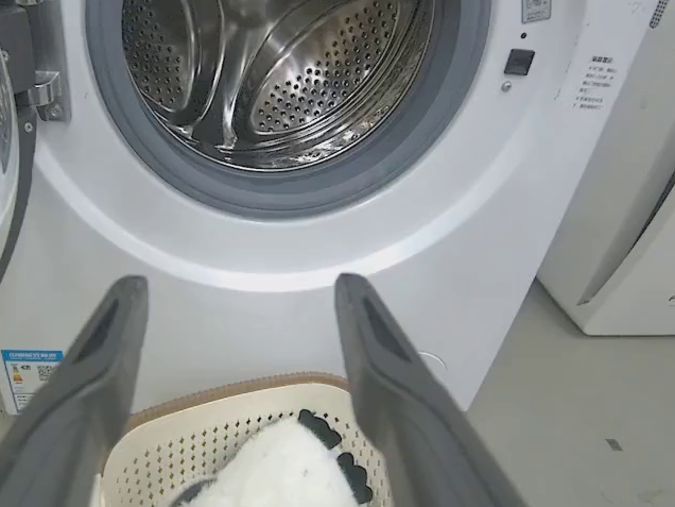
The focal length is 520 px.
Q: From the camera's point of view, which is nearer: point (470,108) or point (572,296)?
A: point (470,108)
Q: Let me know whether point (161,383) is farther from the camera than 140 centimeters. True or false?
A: false
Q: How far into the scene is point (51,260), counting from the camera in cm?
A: 47.4 centimeters
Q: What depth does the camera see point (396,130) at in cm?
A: 51.9 centimeters
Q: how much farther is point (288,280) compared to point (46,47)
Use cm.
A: 17.5 centimeters
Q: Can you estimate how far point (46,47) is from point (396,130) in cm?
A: 32.2 centimeters
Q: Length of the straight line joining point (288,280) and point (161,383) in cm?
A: 20.3 centimeters
